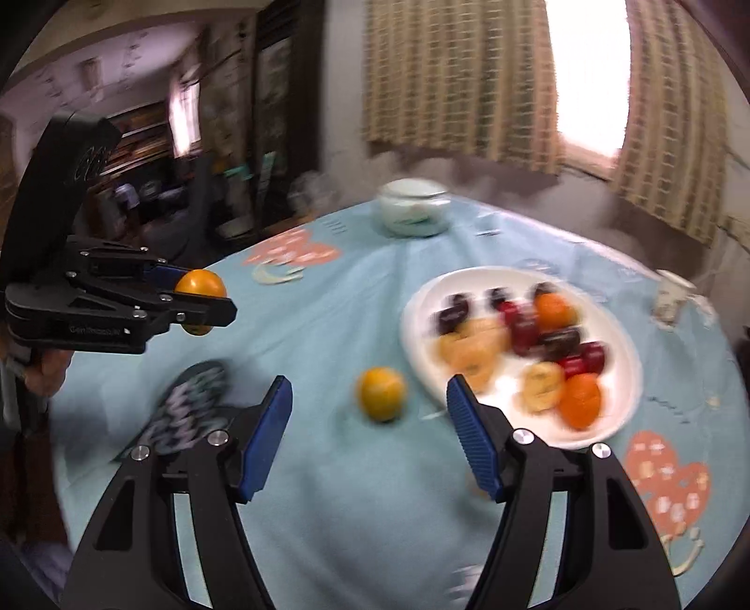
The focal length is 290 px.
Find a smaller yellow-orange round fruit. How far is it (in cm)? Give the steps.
Pixel: (382, 393)
Edges: (356, 395), (407, 395)
Apparent span = 407 − 356 = 51 px
Real span ≈ 3.9 cm
Depth = focal length × real span ÷ apparent span = 290 × 3.9 ÷ 51 = 22.2 cm
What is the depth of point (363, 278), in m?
0.376
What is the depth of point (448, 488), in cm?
16.7
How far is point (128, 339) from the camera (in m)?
0.092
